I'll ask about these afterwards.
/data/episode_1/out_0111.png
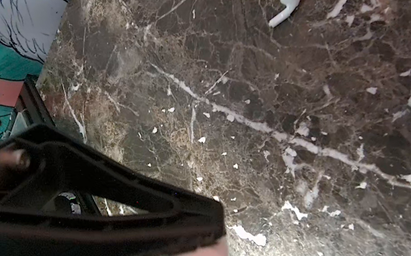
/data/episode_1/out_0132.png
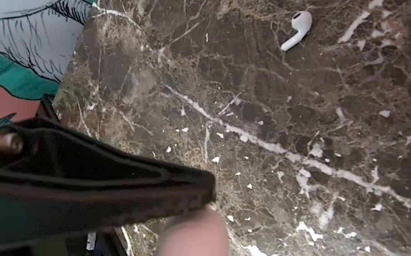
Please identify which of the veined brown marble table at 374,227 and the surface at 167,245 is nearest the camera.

The surface at 167,245

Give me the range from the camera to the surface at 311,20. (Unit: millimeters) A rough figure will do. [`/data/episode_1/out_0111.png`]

247 millimeters

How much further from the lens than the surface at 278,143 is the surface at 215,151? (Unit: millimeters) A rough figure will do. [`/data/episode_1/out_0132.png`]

42 millimeters

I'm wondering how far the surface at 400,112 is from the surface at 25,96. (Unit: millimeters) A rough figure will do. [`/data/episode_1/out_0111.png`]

605 millimeters

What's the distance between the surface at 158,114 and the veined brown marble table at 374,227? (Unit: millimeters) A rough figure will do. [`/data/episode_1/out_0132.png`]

247 millimeters

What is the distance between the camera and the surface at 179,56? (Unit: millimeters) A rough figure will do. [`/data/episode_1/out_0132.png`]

362 millimeters

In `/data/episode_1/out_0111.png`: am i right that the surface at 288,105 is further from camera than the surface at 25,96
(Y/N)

N

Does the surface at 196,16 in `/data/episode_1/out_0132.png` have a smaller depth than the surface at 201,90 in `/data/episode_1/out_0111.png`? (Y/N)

N

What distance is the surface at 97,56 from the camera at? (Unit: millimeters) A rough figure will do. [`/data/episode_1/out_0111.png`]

438 millimeters

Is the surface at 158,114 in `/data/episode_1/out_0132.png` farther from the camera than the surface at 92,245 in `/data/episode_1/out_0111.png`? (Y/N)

Y

